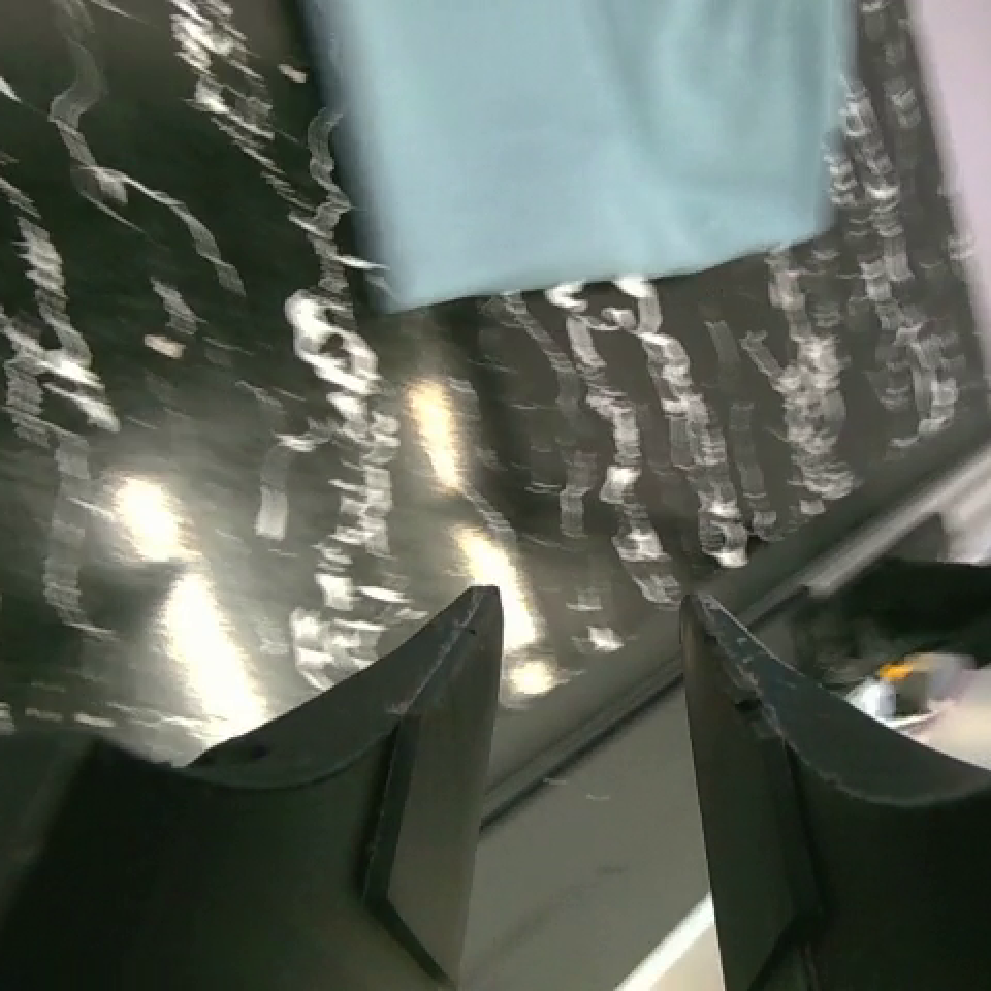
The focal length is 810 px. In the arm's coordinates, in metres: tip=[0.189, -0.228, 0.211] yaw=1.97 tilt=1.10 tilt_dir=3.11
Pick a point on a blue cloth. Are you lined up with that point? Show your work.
Blue cloth: pixel (546, 143)
Where the gripper would land if lowered vertically: (258, 582)
Offset right in the picture ≈ 0.095 m
Offset up in the picture ≈ 0.186 m
Picture right, in the arm's axes = (cos(yaw), sin(yaw)) = (cos(1.97), sin(1.97)) = (-0.389, 0.921)
Picture up, in the arm's axes = (-sin(yaw), cos(yaw)) = (-0.921, -0.389)
Move = offset right × picture right + offset up × picture up = 0.095 × (-0.389, 0.921) + 0.186 × (-0.921, -0.389) = (-0.208, 0.015) m
Target = tip + move = (0.189, -0.228) + (-0.208, 0.015) = (-0.019, -0.213) m
Length of the move = √((-0.208)² + 0.015²) = 0.209 m
Lined up (within 0.02 m)? 0.209 ≥ 0.02, so no
